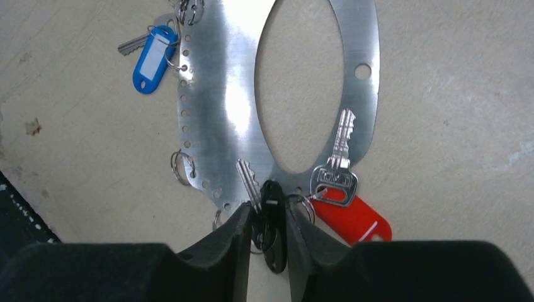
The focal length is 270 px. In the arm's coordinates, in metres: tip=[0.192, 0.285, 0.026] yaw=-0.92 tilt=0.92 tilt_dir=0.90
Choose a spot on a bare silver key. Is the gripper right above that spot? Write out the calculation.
Bare silver key: pixel (332, 175)
Going straight down, the gripper lands at: (270, 202)
Offset right in the picture ~ 0.034 m
Offset up in the picture ~ 0.015 m
Picture right, in the arm's axes = (cos(yaw), sin(yaw)) = (cos(-0.92), sin(-0.92)) = (0.606, -0.796)
Picture up, in the arm's axes = (-sin(yaw), cos(yaw)) = (0.796, 0.606)
Move = offset right * picture right + offset up * picture up = 0.034 * (0.606, -0.796) + 0.015 * (0.796, 0.606) = (0.033, -0.018) m
Target = tip + move = (0.192, 0.285) + (0.033, -0.018) = (0.225, 0.267) m
Distance to move = sqrt(0.033**2 + (-0.018)**2) = 0.038 m
Lined up (within 0.02 m)? 0.038 >= 0.02, so no
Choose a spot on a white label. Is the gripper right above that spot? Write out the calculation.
White label: pixel (156, 51)
Going straight down, the gripper lands at: (270, 202)
Offset right in the picture ~ -0.082 m
Offset up in the picture ~ 0.098 m
Picture right, in the arm's axes = (cos(yaw), sin(yaw)) = (cos(-0.92), sin(-0.92)) = (0.606, -0.796)
Picture up, in the arm's axes = (-sin(yaw), cos(yaw)) = (0.796, 0.606)
Move = offset right * picture right + offset up * picture up = -0.082 * (0.606, -0.796) + 0.098 * (0.796, 0.606) = (0.028, 0.125) m
Target = tip + move = (0.192, 0.285) + (0.028, 0.125) = (0.220, 0.410) m
Distance to move = sqrt(0.028**2 + 0.125**2) = 0.128 m
Lined up (within 0.02 m)? 0.128 >= 0.02, so no
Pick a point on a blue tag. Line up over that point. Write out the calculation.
Blue tag: pixel (149, 72)
Going straight down, the gripper lands at: (270, 202)
Offset right in the picture ~ -0.089 m
Offset up in the picture ~ 0.085 m
Picture right, in the arm's axes = (cos(yaw), sin(yaw)) = (cos(-0.92), sin(-0.92)) = (0.606, -0.796)
Picture up, in the arm's axes = (-sin(yaw), cos(yaw)) = (0.796, 0.606)
Move = offset right * picture right + offset up * picture up = -0.089 * (0.606, -0.796) + 0.085 * (0.796, 0.606) = (0.014, 0.122) m
Target = tip + move = (0.192, 0.285) + (0.014, 0.122) = (0.206, 0.407) m
Distance to move = sqrt(0.014**2 + 0.122**2) = 0.123 m
Already lined up (within 0.02 m)? 0.123 >= 0.02, so no
